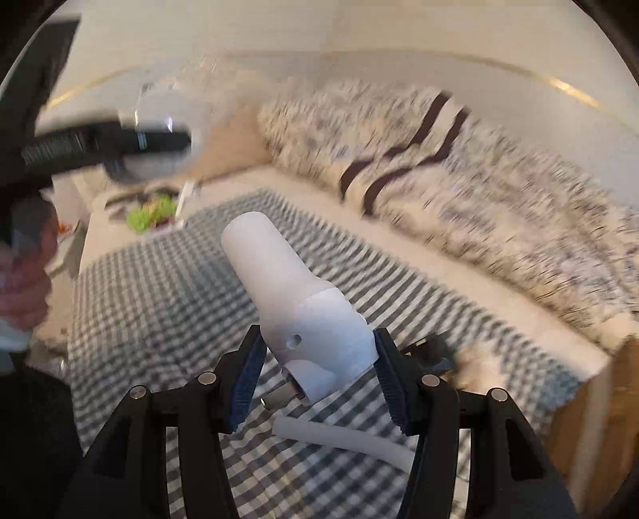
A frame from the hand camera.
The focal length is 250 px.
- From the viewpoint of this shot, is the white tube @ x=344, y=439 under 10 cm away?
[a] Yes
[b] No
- b
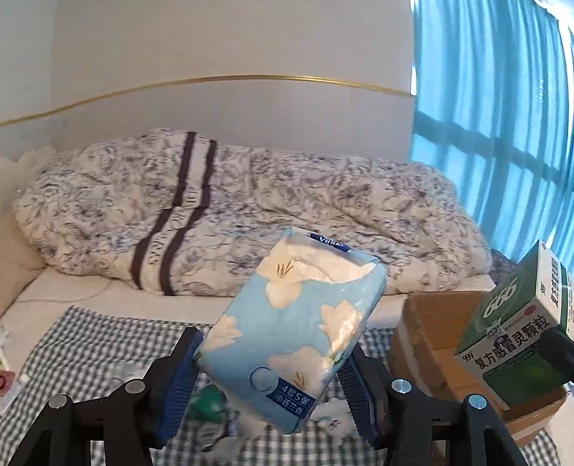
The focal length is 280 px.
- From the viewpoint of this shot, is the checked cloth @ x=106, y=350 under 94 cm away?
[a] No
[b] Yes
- b
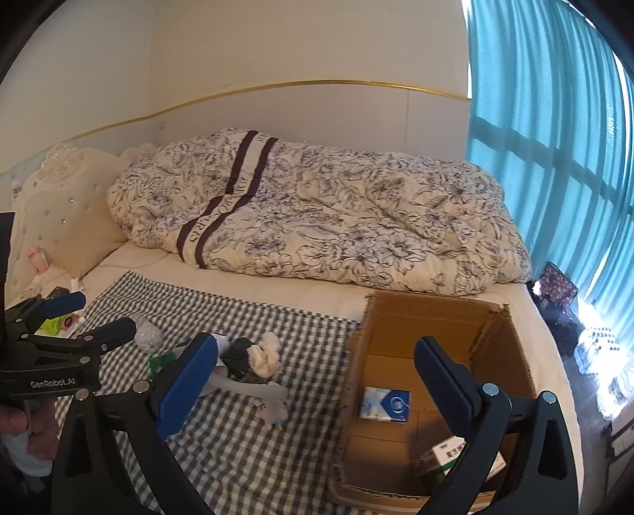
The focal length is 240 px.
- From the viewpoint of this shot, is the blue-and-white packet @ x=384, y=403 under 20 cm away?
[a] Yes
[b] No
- b
